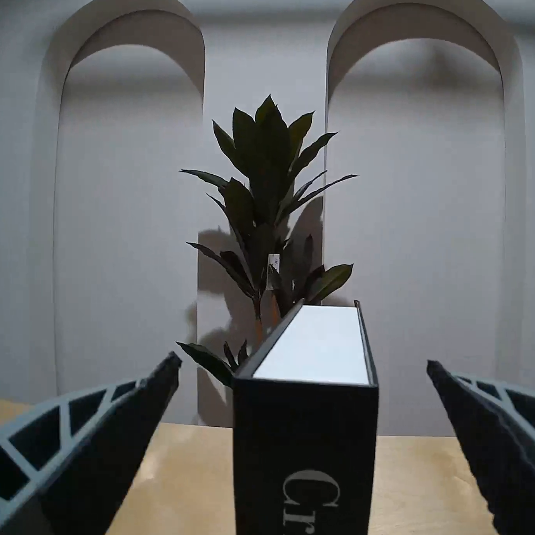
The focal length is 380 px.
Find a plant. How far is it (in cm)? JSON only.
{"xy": [263, 147], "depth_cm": 114.8}
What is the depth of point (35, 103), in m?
1.491
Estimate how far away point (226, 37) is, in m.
1.447
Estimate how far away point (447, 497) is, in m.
0.436
